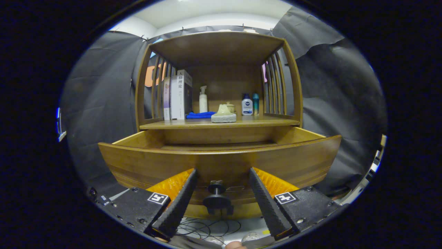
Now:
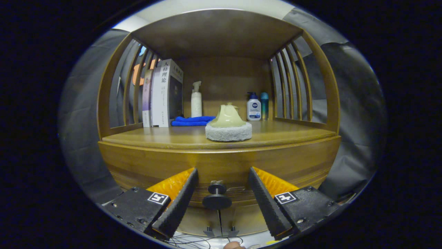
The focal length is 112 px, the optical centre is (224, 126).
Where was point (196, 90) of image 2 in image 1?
[202, 92]
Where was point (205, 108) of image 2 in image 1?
[210, 106]
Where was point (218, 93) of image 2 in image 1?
[220, 94]
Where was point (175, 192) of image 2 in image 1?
on the gripper
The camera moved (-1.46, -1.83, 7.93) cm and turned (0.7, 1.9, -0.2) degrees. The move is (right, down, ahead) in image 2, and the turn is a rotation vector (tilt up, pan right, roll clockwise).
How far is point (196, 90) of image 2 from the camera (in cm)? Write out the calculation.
Match in image 1: (202, 92)
Lens distortion: too large to triangulate
Depth by eye ≈ 49.2 cm
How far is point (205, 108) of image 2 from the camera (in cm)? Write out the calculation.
Match in image 1: (210, 106)
Lens distortion: small
Corrected for the turn = (210, 106) rotated by (-0.7, -1.9, 0.2) degrees = (206, 107)
Parallax in x = 206 − 205 = 1 px, too small to triangulate
Depth by eye ≈ 54.5 cm
